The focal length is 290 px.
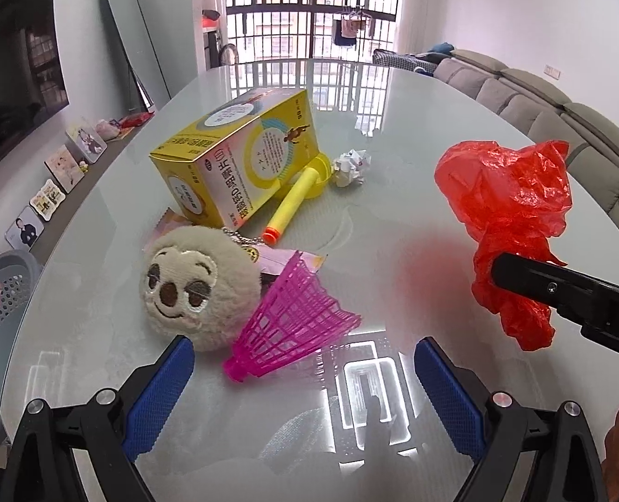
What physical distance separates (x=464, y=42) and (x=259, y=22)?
2504 mm

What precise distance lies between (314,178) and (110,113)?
188.9cm

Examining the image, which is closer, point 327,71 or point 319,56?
point 327,71

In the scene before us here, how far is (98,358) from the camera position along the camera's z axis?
0.453 ft

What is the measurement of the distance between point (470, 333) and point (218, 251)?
16.4 centimetres

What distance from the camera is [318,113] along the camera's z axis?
0.426 m

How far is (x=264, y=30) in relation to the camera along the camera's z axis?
2.863 meters

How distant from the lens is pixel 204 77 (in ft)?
2.226

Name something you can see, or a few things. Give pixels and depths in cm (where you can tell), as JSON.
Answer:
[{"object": "foam dart", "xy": [293, 205], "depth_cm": 21.6}, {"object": "crumpled paper ball", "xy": [351, 167], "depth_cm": 25.4}, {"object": "pink mesh shuttlecock", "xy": [300, 321]}, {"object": "plush face keychain", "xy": [196, 290], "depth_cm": 12.9}]

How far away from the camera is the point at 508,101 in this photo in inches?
61.71

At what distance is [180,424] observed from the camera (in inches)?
4.70

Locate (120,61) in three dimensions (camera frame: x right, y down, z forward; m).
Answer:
(-1.282, -1.318, 1.297)

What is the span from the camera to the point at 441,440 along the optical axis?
4.60 inches

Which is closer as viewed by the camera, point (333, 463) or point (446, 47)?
point (333, 463)

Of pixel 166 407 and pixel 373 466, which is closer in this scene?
pixel 166 407

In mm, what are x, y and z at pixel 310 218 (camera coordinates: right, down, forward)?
(1, -27, 235)

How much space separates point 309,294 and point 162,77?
2.314 meters

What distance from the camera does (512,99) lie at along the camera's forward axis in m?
1.513
